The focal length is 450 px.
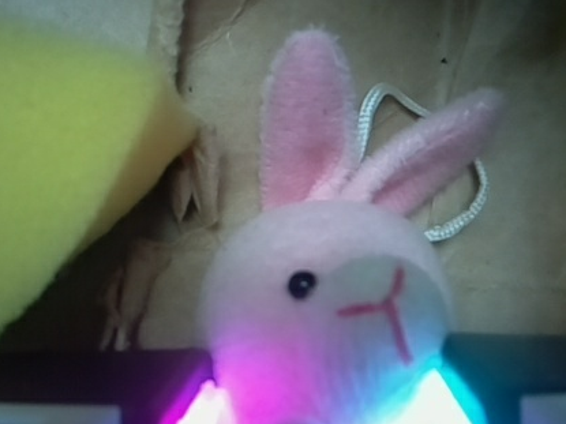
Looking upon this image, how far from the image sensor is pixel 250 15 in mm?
75

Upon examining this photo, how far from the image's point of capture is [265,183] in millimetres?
74

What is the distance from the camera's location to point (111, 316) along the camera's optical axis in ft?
0.223

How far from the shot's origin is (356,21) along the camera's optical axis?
0.254 feet

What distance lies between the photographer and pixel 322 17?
3.01 inches

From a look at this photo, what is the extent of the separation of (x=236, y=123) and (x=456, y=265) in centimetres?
4.5

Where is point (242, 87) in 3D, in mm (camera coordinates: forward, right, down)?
(74, -7, -20)

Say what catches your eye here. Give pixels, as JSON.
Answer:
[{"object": "pink bunny", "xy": [328, 296]}]

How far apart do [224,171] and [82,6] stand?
0.035 m

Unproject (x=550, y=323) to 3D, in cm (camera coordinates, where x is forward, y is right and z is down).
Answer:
(7.5, 4.6, 1.9)

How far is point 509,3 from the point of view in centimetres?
7.5

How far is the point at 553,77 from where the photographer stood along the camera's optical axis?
0.075 m

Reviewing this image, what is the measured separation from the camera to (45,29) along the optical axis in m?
0.070

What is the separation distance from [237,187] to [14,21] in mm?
44
